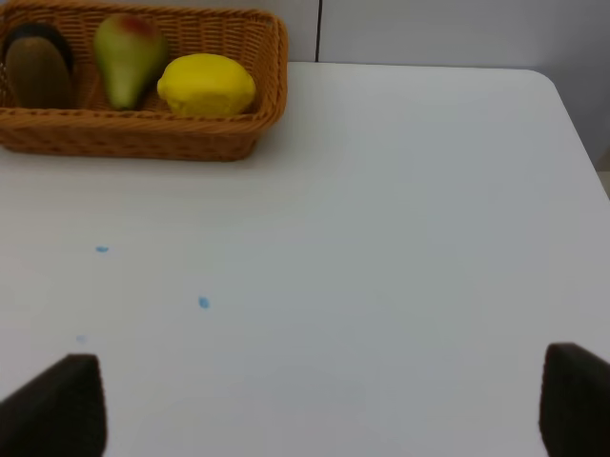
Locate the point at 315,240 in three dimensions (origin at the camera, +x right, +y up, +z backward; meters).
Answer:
(0.006, -0.009, -0.493)

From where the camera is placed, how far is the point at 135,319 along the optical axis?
43.1cm

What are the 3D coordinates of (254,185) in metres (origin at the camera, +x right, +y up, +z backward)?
(-0.049, 0.041, -0.533)

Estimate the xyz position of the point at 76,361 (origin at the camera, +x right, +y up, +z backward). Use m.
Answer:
(-0.044, -0.025, -0.111)

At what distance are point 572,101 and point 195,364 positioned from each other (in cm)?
57.0

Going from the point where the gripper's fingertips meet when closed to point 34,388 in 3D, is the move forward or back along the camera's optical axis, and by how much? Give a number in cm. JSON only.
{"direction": "back", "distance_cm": 2.0}

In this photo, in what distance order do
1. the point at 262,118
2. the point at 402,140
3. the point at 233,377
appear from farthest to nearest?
1. the point at 402,140
2. the point at 262,118
3. the point at 233,377

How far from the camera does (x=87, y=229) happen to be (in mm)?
484

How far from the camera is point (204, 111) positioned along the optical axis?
52.7 cm

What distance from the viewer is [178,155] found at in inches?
21.17

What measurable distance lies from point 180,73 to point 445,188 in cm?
26.5

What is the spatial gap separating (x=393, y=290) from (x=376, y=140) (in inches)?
7.32

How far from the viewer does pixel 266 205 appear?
517 millimetres

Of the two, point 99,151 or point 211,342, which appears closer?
point 211,342

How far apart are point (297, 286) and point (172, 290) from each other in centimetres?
9.7

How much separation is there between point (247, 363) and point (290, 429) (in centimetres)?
5.7

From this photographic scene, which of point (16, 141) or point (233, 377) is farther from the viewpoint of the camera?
point (16, 141)

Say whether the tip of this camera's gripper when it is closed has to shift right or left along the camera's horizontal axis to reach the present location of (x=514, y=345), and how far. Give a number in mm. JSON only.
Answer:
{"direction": "right", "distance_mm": 152}

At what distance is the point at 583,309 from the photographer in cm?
46.3

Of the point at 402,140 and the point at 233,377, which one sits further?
the point at 402,140

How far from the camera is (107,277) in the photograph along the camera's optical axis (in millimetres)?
454

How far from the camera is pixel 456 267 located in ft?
1.587

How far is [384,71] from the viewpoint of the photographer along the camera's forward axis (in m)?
0.668

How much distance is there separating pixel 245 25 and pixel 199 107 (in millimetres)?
141

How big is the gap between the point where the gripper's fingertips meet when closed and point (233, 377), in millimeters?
299

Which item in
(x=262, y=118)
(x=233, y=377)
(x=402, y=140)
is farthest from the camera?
(x=402, y=140)

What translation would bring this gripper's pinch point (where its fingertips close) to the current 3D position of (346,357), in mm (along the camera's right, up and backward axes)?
(26, -63, -300)
